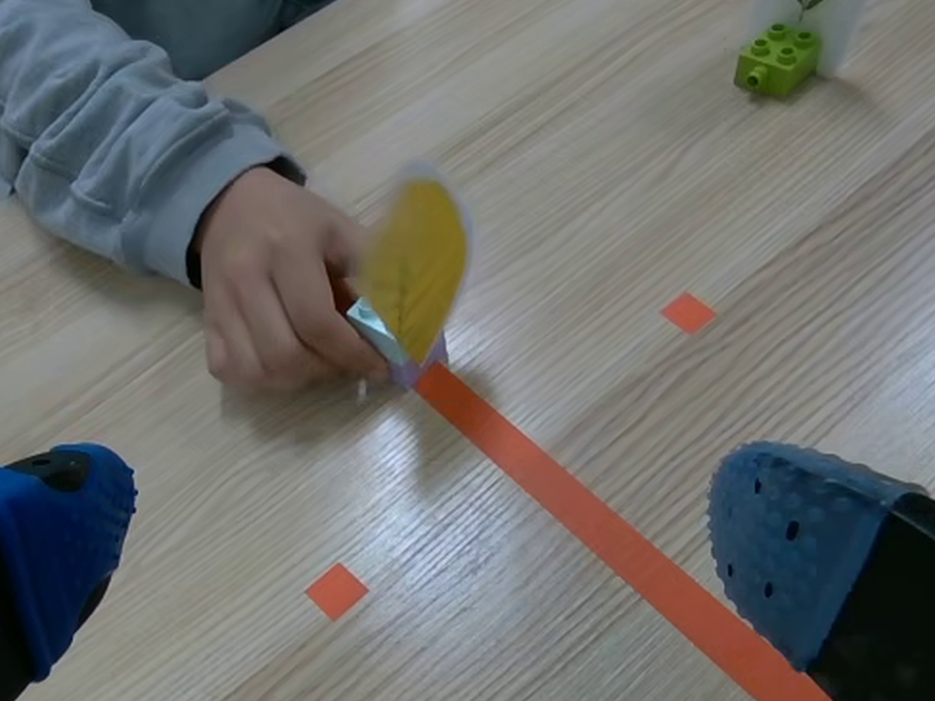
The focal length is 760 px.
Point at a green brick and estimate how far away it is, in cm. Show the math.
Position in the image: (778, 58)
Opposite edges: (740, 53), (817, 68)
Size in pixels = sqrt((817 - 740)**2 + (68 - 53)**2) = 78 px
Real size ~ 4.3 cm
Distance = focal length * real size / size in pixels = 760 * 4.3 / 78 = 41.9 cm
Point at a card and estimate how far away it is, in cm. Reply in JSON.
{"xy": [414, 263], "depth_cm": 30.0}
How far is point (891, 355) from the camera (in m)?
0.324
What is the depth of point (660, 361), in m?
0.345
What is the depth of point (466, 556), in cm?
31.7
